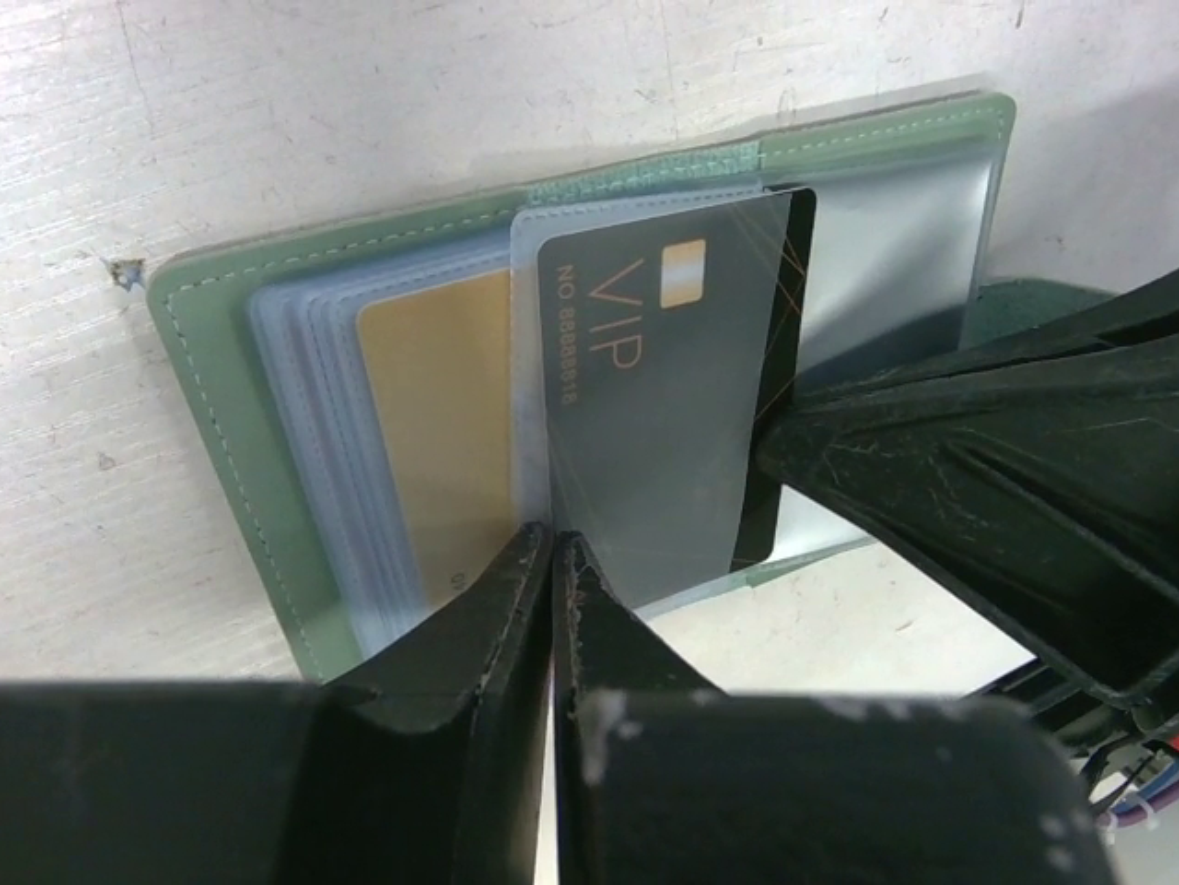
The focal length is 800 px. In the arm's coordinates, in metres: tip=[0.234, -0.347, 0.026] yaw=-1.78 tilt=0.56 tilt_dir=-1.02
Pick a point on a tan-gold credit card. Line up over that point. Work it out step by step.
Tan-gold credit card: at (435, 332)
Going straight down, the gripper lands at: (522, 500)
Error right in the picture ≈ -0.016 m
Error up in the picture ≈ 0.041 m
Picture right, in the arm's axes = (cos(yaw), sin(yaw)) = (cos(-1.78), sin(-1.78)) = (-0.208, -0.978)
Picture up, in the arm's axes = (-sin(yaw), cos(yaw)) = (0.978, -0.208)
Move = error right × picture right + error up × picture up = -0.016 × (-0.208, -0.978) + 0.041 × (0.978, -0.208) = (0.043, 0.007) m
Goal = tip + move = (0.234, -0.347) + (0.043, 0.007) = (0.277, -0.340) m
Length of the move = √(0.043² + 0.007²) = 0.044 m
Already lined up (within 0.02 m)? 0.044 ≥ 0.02, so no
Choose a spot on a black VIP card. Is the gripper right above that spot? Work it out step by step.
Black VIP card: at (673, 286)
Going straight down, the gripper lands at: (522, 500)
Error right in the picture ≈ 0.025 m
Error up in the picture ≈ 0.045 m
Picture right, in the arm's axes = (cos(yaw), sin(yaw)) = (cos(-1.78), sin(-1.78)) = (-0.208, -0.978)
Picture up, in the arm's axes = (-sin(yaw), cos(yaw)) = (0.978, -0.208)
Move = error right × picture right + error up × picture up = 0.025 × (-0.208, -0.978) + 0.045 × (0.978, -0.208) = (0.039, -0.034) m
Goal = tip + move = (0.234, -0.347) + (0.039, -0.034) = (0.273, -0.381) m
Length of the move = √(0.039² + (-0.034)²) = 0.052 m
Lined up (within 0.02 m)? 0.052 ≥ 0.02, so no
